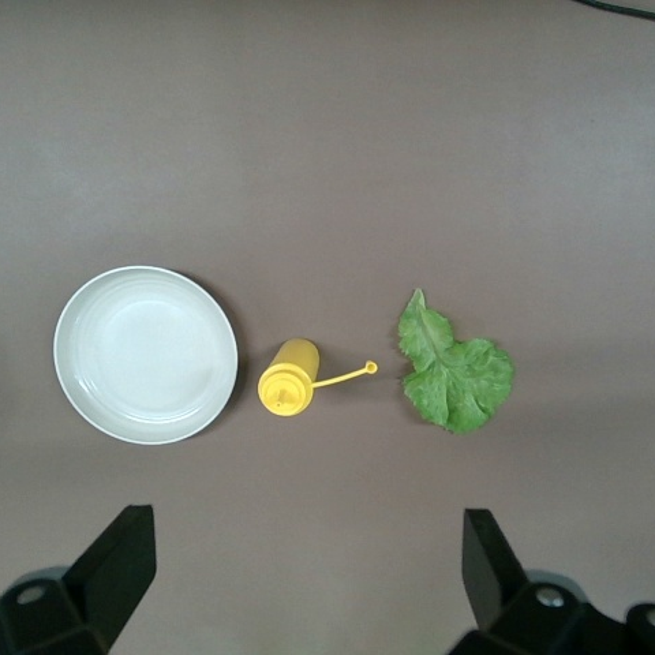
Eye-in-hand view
Is the leaf closer to the left or right edge of the photo? right
If a cover slid in from the right edge of the image, would the yellow bottle near (285, 388) be hidden before or after the leaf? after
